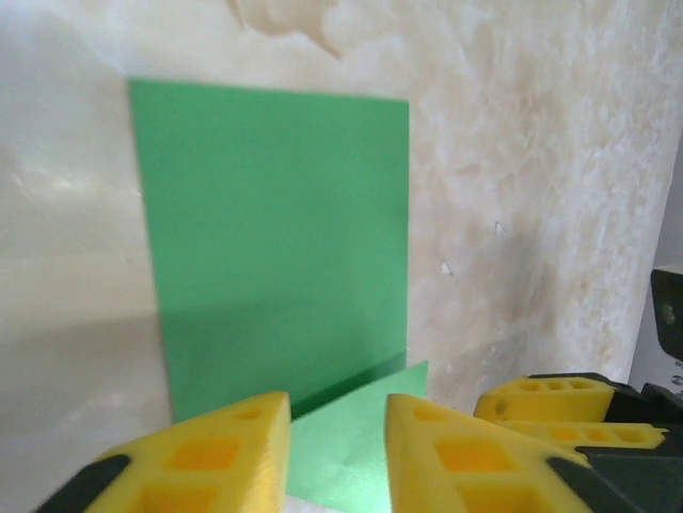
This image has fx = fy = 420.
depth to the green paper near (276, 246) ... 12.8 cm
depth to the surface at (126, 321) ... 10.1 cm
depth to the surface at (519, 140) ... 22.2 cm
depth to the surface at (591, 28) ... 26.4 cm
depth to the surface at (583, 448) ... 15.1 cm
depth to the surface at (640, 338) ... 58.7 cm
